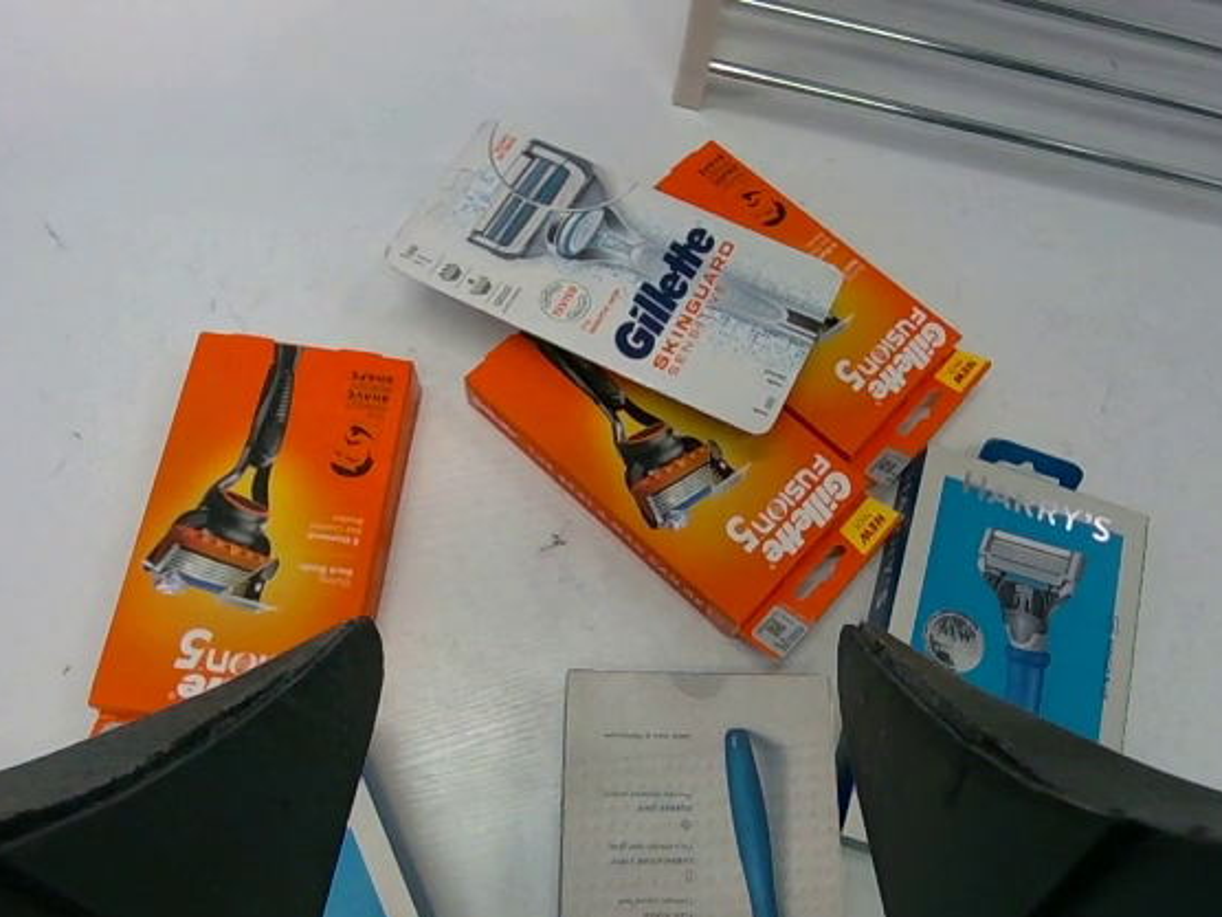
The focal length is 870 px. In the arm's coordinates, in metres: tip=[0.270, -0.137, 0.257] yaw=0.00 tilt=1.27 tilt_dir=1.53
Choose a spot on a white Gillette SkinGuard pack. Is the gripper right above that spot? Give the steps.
White Gillette SkinGuard pack: at (693, 306)
Where the gripper would land: (569, 777)
Error right in the image ≈ 0.048 m
Error up in the image ≈ 0.213 m
Image right, in the arm's axes = (cos(yaw), sin(yaw)) = (cos(0.00), sin(0.00)) = (1.000, 0.000)
Image up, in the arm's axes = (-sin(yaw), cos(yaw)) = (0.000, 1.000)
Move = error right × image right + error up × image up = 0.048 × (1.000, 0.000) + 0.213 × (0.000, 1.000) = (0.048, 0.213) m
Target = tip + move = (0.270, -0.137) + (0.048, 0.213) = (0.318, 0.076) m
Length of the move = √(0.048² + 0.213²) = 0.218 m
Lined up (within 0.02 m)? 0.218 ≥ 0.02, so no
